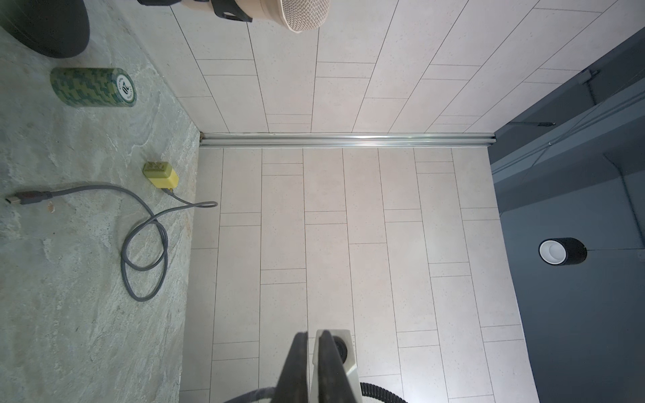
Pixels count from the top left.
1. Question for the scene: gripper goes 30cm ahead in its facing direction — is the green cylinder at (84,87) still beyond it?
No
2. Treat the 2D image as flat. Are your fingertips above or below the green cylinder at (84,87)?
Below
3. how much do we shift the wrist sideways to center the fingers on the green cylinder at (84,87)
Left by 25.4cm
